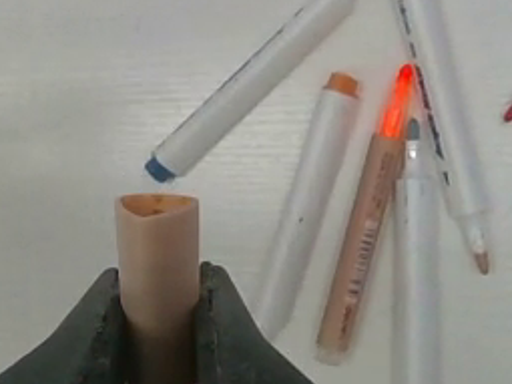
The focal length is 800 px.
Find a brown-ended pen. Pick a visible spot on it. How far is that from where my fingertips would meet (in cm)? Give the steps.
Where the fingertips would meet: at (166, 285), depth ≈ 14.9 cm
Brown-ended pen: at (384, 157), depth ≈ 27.2 cm
Forward = object depth - fingertip depth = 27.2 - 14.9 = 12.3 cm
Right of the fingertips ≈ 7.0 cm
Down from the fingertips ≈ -2.8 cm
Total distance = sqrt(forward^2 + right^2 + down^2) = sqrt(12.3^2 + 7.0^2 + (-2.8)^2) = 14.4 cm
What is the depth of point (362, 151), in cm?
27.8
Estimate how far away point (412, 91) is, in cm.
27.1
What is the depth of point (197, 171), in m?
0.295
